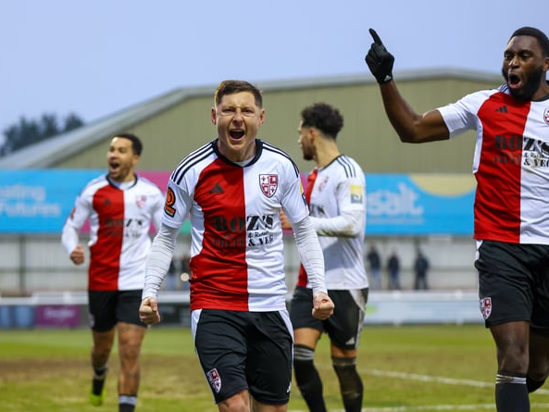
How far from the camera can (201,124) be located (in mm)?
47469

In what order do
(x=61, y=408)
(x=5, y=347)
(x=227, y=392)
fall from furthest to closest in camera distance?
(x=5, y=347) → (x=61, y=408) → (x=227, y=392)

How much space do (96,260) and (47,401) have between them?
9.02ft

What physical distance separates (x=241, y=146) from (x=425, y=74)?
43458 mm

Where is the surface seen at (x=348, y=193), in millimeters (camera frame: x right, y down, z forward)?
(647, -105, 9127)

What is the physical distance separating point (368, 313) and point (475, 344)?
8.64 meters

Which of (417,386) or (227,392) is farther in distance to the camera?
(417,386)

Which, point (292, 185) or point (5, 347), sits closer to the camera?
point (292, 185)

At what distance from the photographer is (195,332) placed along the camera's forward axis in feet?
20.9

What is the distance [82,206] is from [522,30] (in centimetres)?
600

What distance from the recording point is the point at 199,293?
6430 mm

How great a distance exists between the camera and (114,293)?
36.4 feet

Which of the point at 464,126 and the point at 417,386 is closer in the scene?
the point at 464,126

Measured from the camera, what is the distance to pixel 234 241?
6.40m

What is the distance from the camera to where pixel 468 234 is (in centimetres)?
4274

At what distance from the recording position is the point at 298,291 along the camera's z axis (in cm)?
929

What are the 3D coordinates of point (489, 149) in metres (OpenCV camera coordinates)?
(1.41, -0.37, 6.85)

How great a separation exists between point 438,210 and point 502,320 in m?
34.8

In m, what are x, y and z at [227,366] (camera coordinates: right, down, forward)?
(-0.28, 0.94, 6.12)

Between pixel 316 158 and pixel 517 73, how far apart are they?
3.03 meters

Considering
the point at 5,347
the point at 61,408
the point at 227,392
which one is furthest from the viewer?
the point at 5,347

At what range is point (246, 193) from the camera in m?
6.41

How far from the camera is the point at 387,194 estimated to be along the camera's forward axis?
40.6 m
